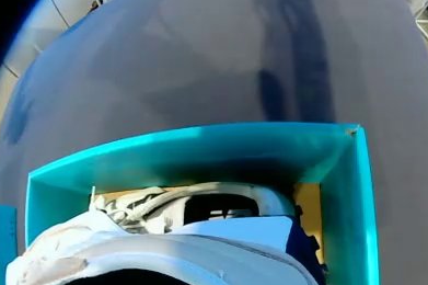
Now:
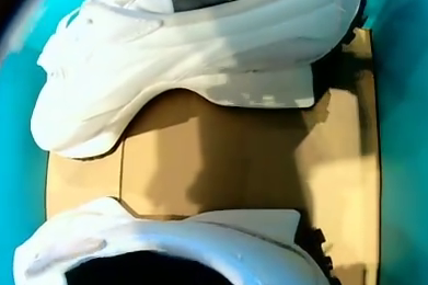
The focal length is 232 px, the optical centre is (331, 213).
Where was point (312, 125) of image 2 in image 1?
hidden
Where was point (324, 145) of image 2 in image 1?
hidden
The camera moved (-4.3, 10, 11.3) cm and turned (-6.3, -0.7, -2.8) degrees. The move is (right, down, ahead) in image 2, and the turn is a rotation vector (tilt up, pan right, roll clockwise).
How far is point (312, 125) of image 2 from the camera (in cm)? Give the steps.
Same point in image 1: hidden, so can't triangulate
Depth: about 15.8 cm
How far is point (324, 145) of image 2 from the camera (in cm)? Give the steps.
Same point in image 1: hidden, so can't triangulate
Depth: about 16.0 cm
